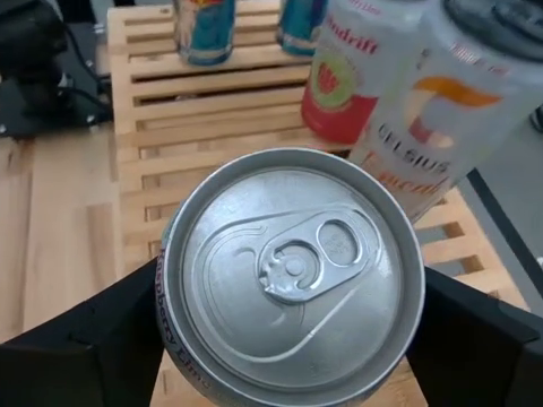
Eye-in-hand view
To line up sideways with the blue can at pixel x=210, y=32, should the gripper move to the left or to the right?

left

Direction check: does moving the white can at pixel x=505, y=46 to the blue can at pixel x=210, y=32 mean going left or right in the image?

left

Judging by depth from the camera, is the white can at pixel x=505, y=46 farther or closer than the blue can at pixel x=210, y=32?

closer

